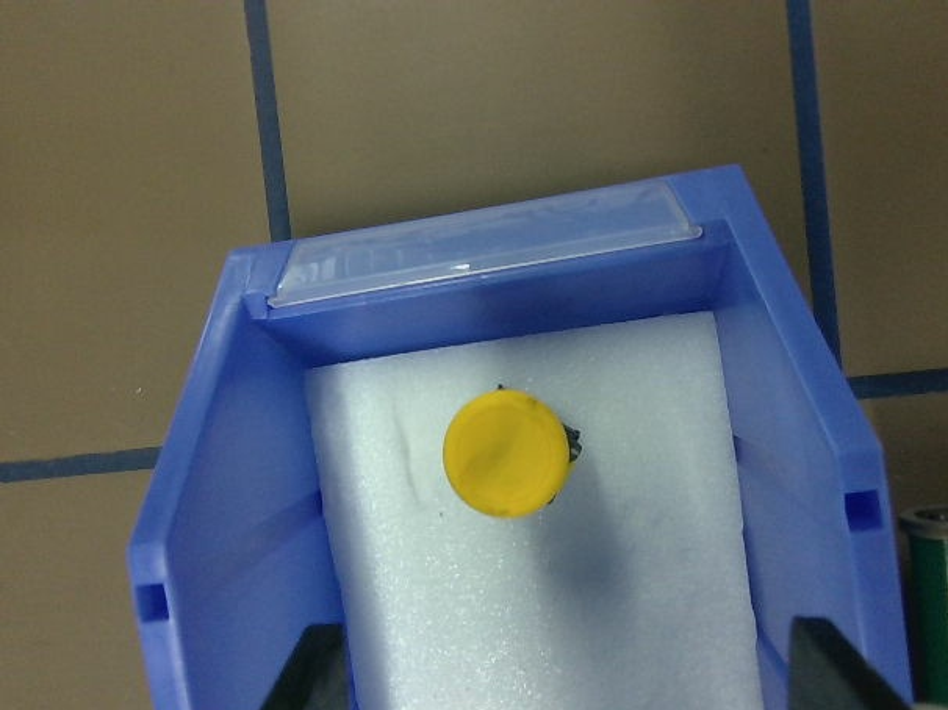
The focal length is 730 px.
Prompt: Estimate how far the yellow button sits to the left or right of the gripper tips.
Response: 0.013 metres left

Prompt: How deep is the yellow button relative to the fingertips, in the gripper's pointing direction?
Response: Approx. 0.060 metres

